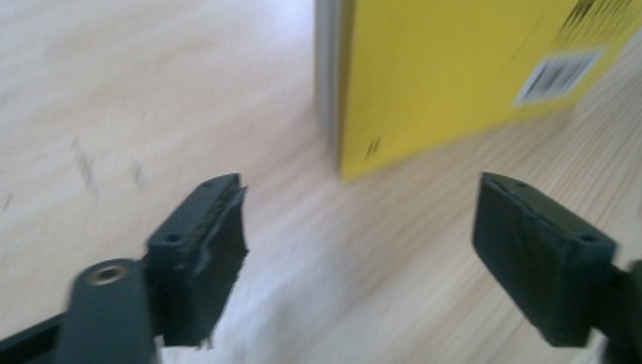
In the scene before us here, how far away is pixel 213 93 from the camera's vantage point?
8.02 inches

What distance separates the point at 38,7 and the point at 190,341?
0.911 ft

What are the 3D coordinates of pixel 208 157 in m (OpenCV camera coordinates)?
(-0.058, -0.013, 0.183)

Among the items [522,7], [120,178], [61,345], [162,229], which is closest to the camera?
[61,345]

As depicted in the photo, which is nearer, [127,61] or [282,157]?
[282,157]

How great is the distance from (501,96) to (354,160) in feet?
0.262

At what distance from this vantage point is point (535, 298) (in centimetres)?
7.9

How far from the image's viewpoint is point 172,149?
0.606 ft

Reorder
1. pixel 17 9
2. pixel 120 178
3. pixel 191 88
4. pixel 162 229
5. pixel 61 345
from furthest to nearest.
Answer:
pixel 17 9
pixel 191 88
pixel 120 178
pixel 162 229
pixel 61 345

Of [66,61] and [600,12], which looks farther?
[66,61]

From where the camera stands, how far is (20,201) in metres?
0.169

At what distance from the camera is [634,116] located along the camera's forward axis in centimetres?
20.3

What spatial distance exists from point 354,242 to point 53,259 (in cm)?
13.4

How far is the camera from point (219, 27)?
0.758 ft

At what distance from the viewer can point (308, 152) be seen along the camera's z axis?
186 mm

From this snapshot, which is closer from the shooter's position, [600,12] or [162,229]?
[162,229]

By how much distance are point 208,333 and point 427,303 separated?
105 mm

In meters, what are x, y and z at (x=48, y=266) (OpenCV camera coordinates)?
(-0.119, 0.037, 0.155)

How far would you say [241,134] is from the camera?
190mm

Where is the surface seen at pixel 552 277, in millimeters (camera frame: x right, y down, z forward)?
(47, 19, 73)

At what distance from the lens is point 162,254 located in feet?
0.220

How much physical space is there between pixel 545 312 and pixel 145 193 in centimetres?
16.6
